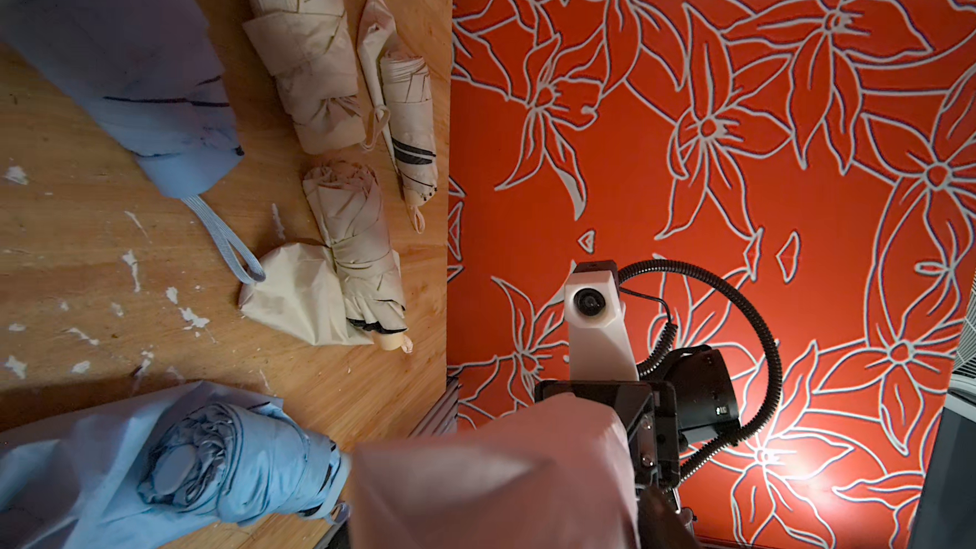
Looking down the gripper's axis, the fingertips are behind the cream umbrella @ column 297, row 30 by nine inches.
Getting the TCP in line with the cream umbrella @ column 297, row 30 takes six inches to the left and five inches up.
